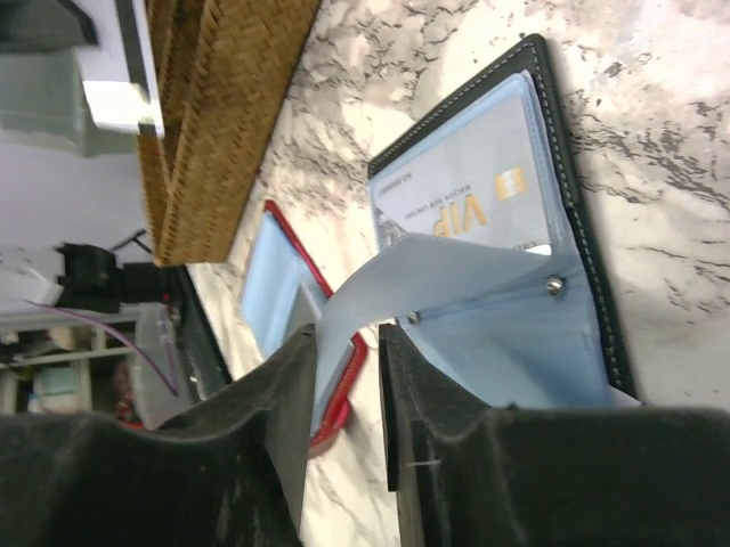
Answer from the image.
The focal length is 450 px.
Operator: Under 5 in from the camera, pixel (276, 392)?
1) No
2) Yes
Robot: 2
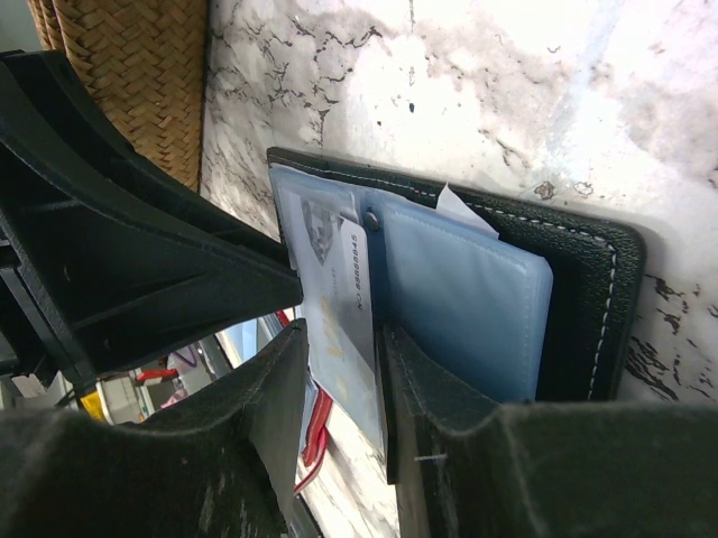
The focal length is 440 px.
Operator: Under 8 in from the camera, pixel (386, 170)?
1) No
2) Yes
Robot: 2
